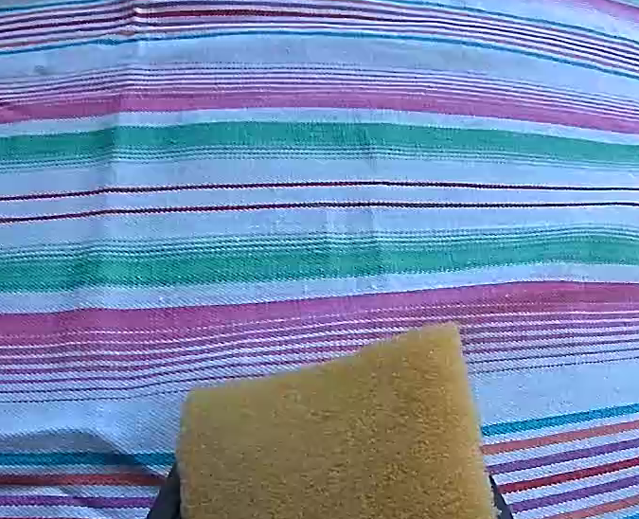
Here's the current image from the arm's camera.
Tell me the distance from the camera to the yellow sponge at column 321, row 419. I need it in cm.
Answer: 10.1
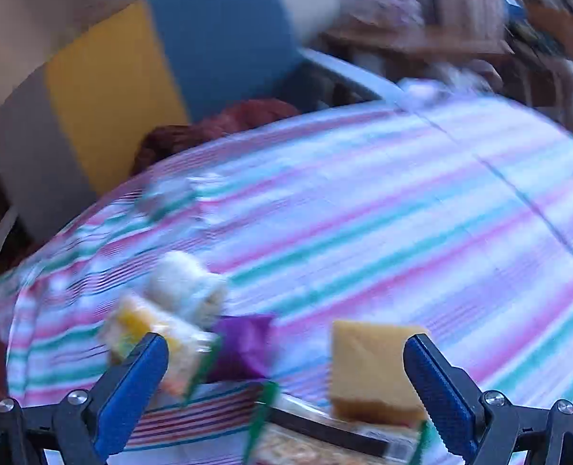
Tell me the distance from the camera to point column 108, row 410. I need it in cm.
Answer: 5.9
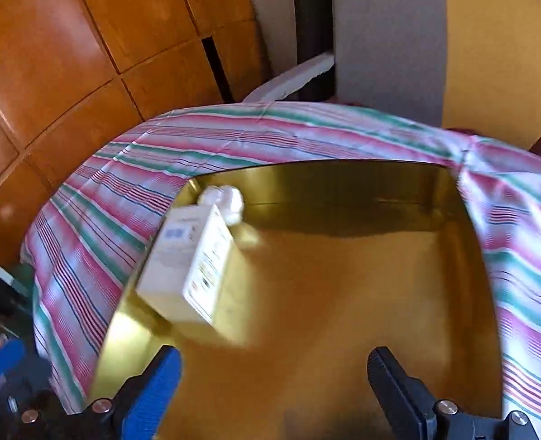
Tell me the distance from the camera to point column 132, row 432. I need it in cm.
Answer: 5.7
